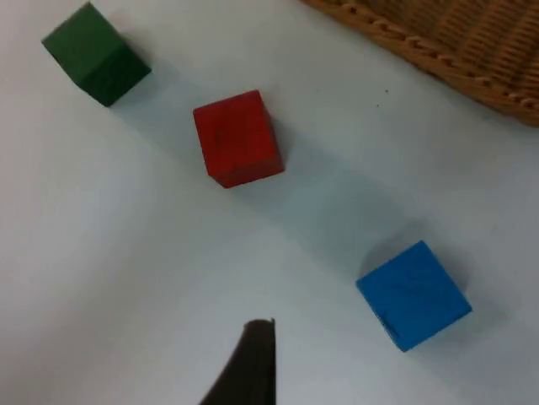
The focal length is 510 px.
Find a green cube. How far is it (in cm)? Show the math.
Location: (96, 53)
Endpoints: (70, 79), (119, 35)
Apparent size = √((119 - 70)² + (79 - 35)²) = 66 px
Physical size ≈ 4.7 cm
Depth = focal length × physical size / apparent size = 510 × 4.7 / 66 = 36.3 cm
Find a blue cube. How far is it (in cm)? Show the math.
Location: (413, 294)
Endpoints: (390, 260), (437, 333)
Apparent size = √((437 - 390)² + (333 - 260)²) = 87 px
Physical size ≈ 5.0 cm
Depth = focal length × physical size / apparent size = 510 × 5.0 / 87 = 29.3 cm
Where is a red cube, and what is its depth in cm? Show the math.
Location: (237, 138)
Endpoints: (226, 99), (249, 181)
Apparent size = √((249 - 226)² + (181 - 99)²) = 85 px
Physical size ≈ 6.2 cm
Depth = focal length × physical size / apparent size = 510 × 6.2 / 85 = 37.2 cm
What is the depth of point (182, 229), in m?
0.39
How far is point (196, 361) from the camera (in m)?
0.37
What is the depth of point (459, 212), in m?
0.36
